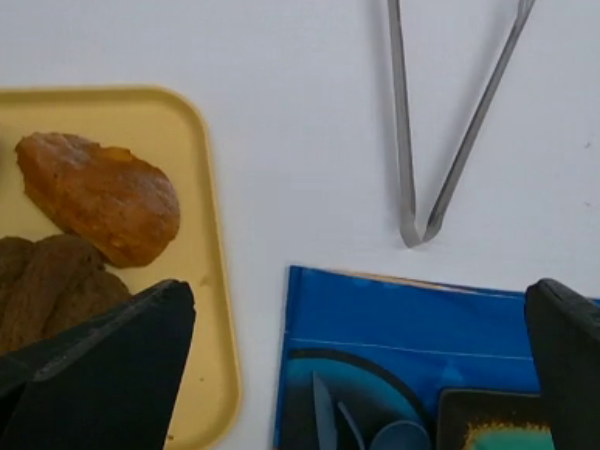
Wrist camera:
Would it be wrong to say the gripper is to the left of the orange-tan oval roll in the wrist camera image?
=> Yes.
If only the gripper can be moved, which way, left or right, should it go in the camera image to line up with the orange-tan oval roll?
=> Left.
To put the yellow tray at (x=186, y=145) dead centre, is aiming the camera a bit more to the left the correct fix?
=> Yes.
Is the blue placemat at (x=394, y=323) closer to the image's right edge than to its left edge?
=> Yes.
